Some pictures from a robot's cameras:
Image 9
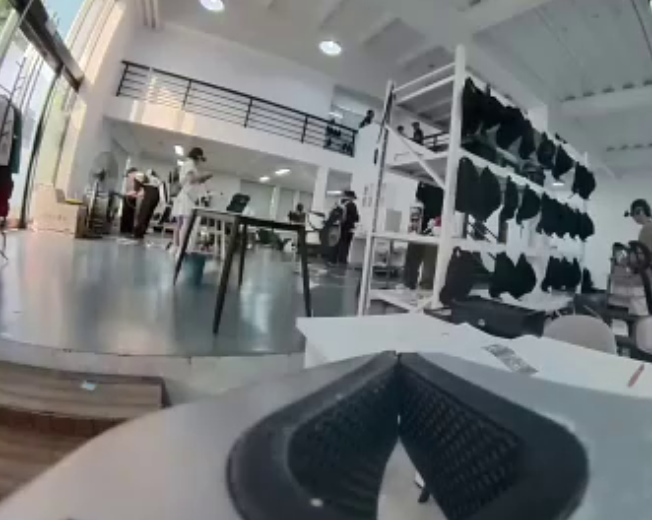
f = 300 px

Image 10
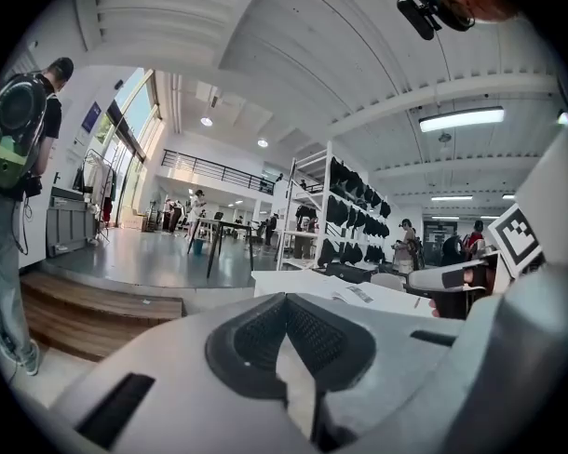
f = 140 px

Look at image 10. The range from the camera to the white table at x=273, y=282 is 60 cm.
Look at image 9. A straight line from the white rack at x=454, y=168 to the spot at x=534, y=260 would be 95 cm long.
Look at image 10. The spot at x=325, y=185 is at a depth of 126 cm.
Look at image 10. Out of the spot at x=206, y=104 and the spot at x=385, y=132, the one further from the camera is the spot at x=206, y=104.
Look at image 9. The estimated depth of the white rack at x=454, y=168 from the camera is 117 cm.
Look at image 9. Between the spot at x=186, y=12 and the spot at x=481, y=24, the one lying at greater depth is the spot at x=186, y=12.
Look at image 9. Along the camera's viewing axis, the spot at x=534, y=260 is 157 cm out.
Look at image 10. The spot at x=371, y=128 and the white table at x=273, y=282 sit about 268 cm from each other.
